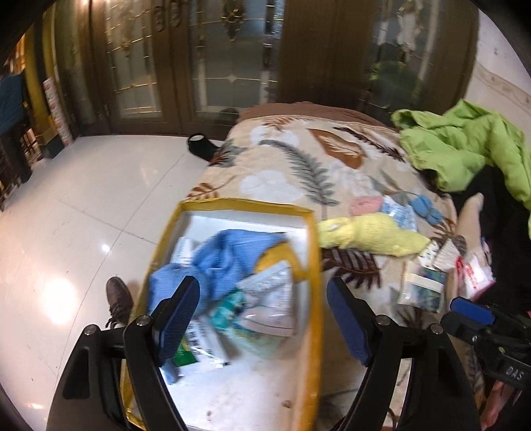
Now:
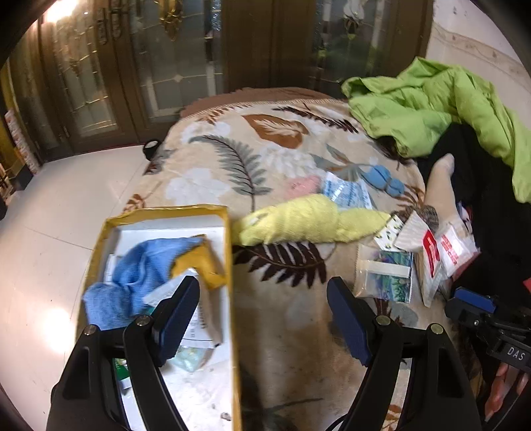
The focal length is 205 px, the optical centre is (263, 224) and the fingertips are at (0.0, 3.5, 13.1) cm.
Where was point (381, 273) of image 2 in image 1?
[422, 286]
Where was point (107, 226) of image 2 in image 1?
[180, 208]
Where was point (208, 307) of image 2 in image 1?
[293, 299]
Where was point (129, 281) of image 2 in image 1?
[211, 266]
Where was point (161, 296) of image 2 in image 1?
[256, 283]
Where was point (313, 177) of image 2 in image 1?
[378, 198]
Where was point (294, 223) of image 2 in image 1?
[368, 235]
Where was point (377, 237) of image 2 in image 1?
[420, 256]
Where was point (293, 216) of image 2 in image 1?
[368, 228]
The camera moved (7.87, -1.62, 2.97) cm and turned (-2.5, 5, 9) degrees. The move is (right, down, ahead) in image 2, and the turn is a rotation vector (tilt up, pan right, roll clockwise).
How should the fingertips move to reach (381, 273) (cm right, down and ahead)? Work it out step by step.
Same point in image 1: (422, 286)
Lens distortion: too large to triangulate
Depth by eye ≈ 22.0 cm
Right of the camera ≈ 14.8 cm
Down from the camera ≈ 6.1 cm
Offset = (right, down, depth) - fingertips = (14.8, 6.1, 22.0) - (0.0, 3.5, 13.1) = (14.8, 2.6, 8.9) cm
Is that point where the fingertips would close? no
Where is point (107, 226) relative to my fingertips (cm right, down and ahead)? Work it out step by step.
Same point in image 1: (180, 208)
Lens distortion: too large to triangulate
Depth by eye ≈ 22.5 cm
Right of the camera ≈ -21.9 cm
Down from the camera ≈ 0.4 cm
Offset = (right, down, depth) - fingertips = (-21.9, 0.4, 22.5) - (0.0, 3.5, 13.1) = (-21.9, -3.1, 9.4) cm
Is that point where the fingertips would close? no
